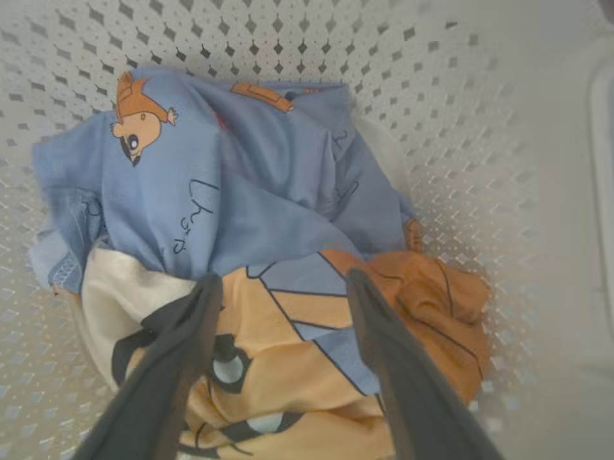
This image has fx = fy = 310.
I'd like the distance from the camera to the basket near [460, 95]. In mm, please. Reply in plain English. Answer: The basket near [460, 95] lies at roughly 144 mm from the camera.
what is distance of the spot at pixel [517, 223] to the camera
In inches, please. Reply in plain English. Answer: The camera is separated from the spot at pixel [517, 223] by 5.3 in.
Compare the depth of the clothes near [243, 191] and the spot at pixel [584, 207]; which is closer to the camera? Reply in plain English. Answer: In this photo, of the clothes near [243, 191] and the spot at pixel [584, 207], the one closer to the camera is the spot at pixel [584, 207].
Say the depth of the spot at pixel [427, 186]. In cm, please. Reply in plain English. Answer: From the lens, the spot at pixel [427, 186] is about 18.2 cm away.
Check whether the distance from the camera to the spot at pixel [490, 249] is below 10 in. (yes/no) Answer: yes
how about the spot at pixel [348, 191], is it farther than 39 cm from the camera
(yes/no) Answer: no
